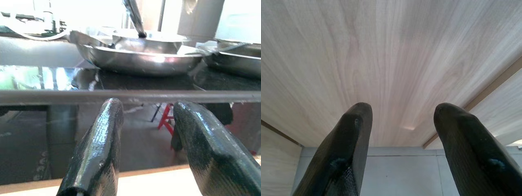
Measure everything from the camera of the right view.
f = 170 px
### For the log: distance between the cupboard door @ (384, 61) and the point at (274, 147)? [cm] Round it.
46 centimeters

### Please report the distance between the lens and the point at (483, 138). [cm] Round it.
6 centimeters

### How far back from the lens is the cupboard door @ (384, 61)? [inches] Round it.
9 inches

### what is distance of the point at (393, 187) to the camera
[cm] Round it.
64 centimeters

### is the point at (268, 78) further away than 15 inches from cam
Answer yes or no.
No

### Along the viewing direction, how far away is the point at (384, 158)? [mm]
685 millimeters

